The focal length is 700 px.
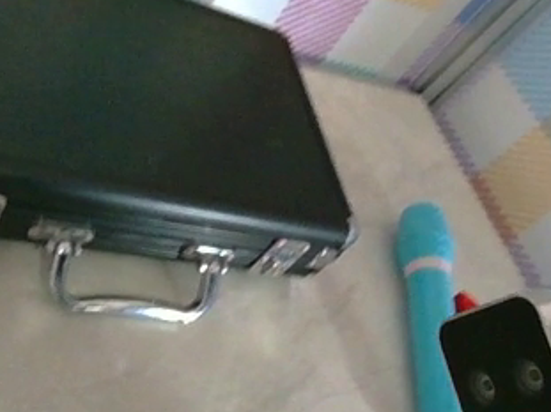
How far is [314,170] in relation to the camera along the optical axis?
0.479 m

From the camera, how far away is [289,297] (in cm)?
48.8

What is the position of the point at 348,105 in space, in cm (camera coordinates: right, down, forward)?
(7.2, -10.1, 70.1)

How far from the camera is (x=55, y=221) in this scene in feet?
1.202

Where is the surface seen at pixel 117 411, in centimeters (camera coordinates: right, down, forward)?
(-8.4, 10.9, 36.3)

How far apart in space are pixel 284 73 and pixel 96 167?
209mm

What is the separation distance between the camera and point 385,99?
0.753 meters

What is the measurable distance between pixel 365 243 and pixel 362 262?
0.024m

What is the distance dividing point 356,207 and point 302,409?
21.6 centimetres

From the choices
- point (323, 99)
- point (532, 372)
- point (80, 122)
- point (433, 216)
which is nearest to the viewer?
point (532, 372)

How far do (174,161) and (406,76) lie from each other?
497 millimetres

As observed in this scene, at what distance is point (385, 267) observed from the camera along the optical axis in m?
0.573

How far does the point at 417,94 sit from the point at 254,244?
0.436 metres

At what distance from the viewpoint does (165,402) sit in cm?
38.3

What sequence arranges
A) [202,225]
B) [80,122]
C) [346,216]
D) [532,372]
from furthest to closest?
1. [346,216]
2. [202,225]
3. [80,122]
4. [532,372]

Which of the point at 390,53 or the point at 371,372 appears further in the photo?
the point at 390,53

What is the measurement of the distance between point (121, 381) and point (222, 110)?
7.32 inches

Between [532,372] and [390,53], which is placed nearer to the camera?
[532,372]

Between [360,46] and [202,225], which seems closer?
[202,225]

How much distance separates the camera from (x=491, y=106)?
802mm

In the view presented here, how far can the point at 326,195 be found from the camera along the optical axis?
470mm

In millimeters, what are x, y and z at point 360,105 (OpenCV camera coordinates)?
(86, -103, 716)

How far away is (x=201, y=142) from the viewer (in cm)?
42.7
